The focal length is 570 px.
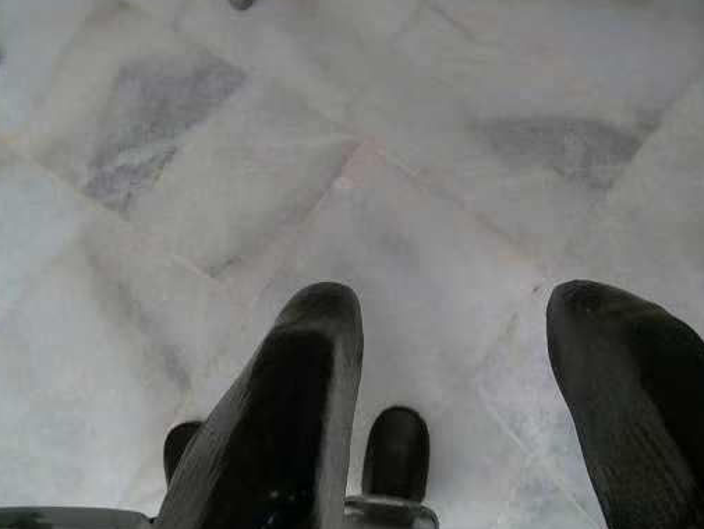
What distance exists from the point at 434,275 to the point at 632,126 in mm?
296

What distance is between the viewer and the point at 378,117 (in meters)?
0.71

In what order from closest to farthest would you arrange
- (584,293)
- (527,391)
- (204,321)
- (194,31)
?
(584,293)
(527,391)
(204,321)
(194,31)

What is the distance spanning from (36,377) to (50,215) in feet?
0.69

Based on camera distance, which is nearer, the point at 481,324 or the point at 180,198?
the point at 481,324

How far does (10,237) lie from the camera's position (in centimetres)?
78.1

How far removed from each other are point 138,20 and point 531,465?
0.78 meters

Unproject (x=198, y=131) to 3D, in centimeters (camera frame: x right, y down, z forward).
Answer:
(-20.0, -17.3, 75.7)

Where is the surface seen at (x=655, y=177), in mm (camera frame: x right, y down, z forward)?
(355, -101, 637)

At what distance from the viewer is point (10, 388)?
2.431ft

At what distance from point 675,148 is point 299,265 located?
468mm

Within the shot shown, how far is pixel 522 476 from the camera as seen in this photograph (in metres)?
0.61

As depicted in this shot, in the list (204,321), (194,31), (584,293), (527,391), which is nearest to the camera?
(584,293)

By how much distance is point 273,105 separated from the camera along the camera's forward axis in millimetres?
743

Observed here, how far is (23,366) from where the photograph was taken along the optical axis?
74.3cm

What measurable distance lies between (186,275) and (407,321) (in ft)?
0.94

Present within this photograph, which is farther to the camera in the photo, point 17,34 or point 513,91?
point 17,34

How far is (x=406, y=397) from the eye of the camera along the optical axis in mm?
645

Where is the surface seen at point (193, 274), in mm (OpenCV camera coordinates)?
(-198, 13, 721)

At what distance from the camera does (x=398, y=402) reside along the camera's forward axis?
646mm

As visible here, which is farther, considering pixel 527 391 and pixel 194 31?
pixel 194 31

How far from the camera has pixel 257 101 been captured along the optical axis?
749 millimetres

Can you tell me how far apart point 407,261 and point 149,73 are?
44.4cm
